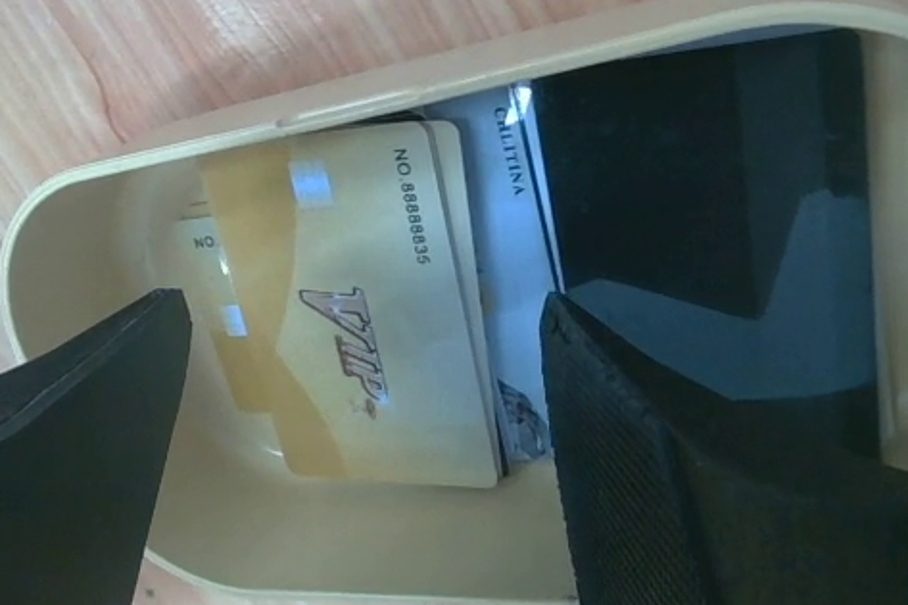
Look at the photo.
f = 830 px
Q: How far are the pincers' tips from the gold credit card seen at <325, 200>?
A: approx. 3.1 cm
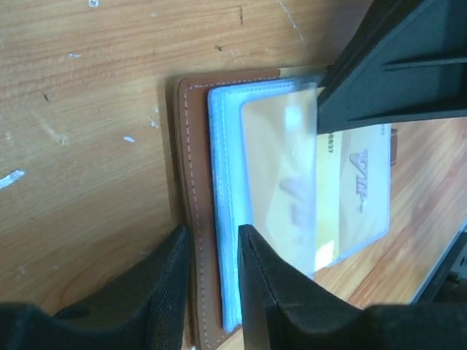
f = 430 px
Q: How far are the pincers' tips from the tiny white scrap seen at <10, 179>?
A: approx. 6.8 cm
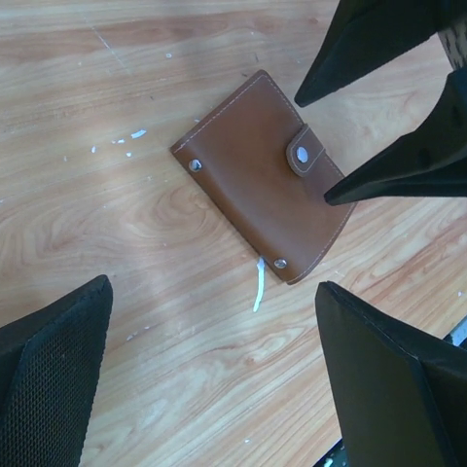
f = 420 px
Q: How far are the pincers' tips from the brown stitched-leather folding card holder seen at <250, 153>?
A: approx. 11.2 cm
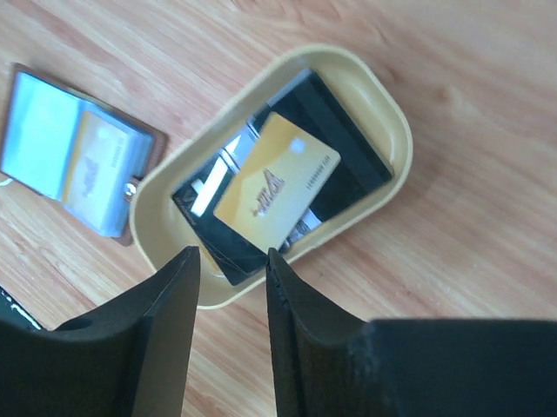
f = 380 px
Q: How far are the pincers' tips from the tan dish seen at <159, 226>?
A: approx. 15.0 cm
